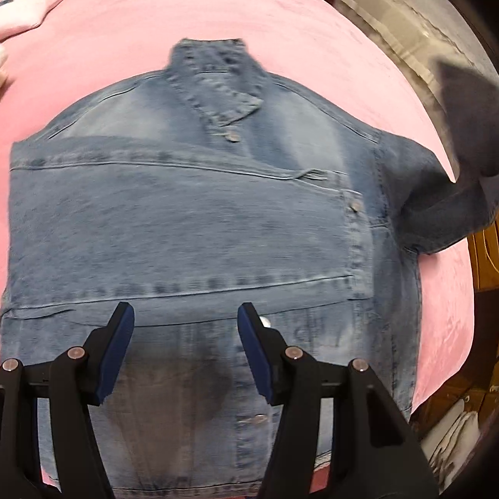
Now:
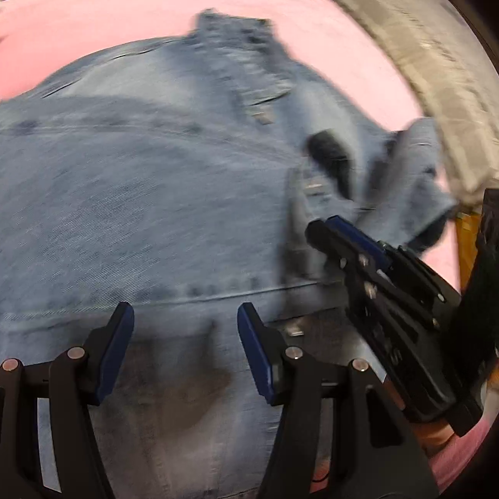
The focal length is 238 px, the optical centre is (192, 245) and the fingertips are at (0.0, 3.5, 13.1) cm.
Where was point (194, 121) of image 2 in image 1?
[163, 151]
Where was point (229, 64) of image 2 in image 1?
[202, 91]
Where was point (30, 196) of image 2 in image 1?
[41, 218]
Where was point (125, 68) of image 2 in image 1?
[111, 108]
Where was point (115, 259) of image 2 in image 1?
[104, 263]
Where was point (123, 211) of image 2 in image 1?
[108, 227]
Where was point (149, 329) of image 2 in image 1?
[146, 324]
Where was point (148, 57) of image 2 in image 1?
[130, 96]
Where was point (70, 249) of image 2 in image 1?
[70, 256]
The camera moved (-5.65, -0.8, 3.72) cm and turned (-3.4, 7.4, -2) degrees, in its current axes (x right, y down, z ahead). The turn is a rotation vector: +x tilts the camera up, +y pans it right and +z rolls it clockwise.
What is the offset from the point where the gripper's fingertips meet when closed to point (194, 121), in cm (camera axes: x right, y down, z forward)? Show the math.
Match in image 1: (163, 151)
Lens distortion: noticeable, but triangulation still works here
Without the rotation = (163, 151) rotated by (3.4, -7.4, 2) degrees = (134, 130)
Disparity in x = 134 - 194 = -60 px
Pixels from centre = 134 - 192 = -58 px
Depth = (focal length × move right - pixels from centre × move ahead) / disparity = (238 × (-5.65) - (-58) × 3.72) / (-60) = (-1344.7 - (-215.76)) / (-60) = -1128.94 / (-60) = 18.8 cm
Right of the camera ≈ 0.1 cm
Down from the camera ≈ -10.8 cm
From the fingertips = (right, down, depth) - fingertips = (0.1, -10.8, 18.8) - (0.0, 3.5, 13.1) = (0.1, -14.3, 5.7) cm
Between the fingers? no
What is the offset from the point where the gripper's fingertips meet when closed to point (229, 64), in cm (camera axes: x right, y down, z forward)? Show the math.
Match in image 1: (202, 91)
Lens distortion: too large to triangulate
Depth by eye ≈ 21.4 cm
Right of the camera ≈ 4.3 cm
Down from the camera ≈ -20.8 cm
From the fingertips = (right, down, depth) - fingertips = (4.3, -20.8, 21.4) - (0.0, 3.5, 13.1) = (4.3, -24.3, 8.3) cm
Between the fingers? no
